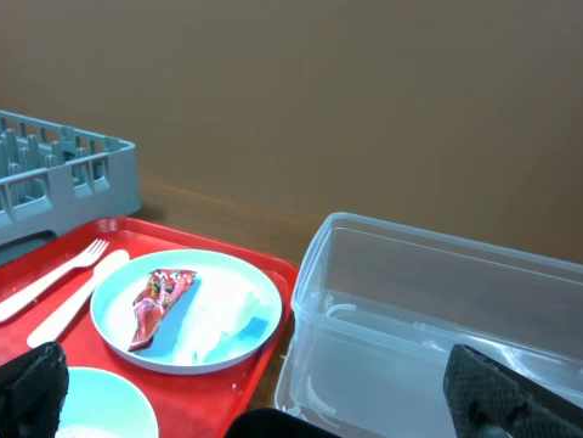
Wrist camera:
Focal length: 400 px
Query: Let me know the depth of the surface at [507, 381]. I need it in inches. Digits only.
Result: 3.0
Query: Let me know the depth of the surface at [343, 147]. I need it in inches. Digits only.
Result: 23.2
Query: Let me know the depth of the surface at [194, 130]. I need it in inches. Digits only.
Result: 25.6
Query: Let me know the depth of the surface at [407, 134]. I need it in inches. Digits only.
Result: 21.9
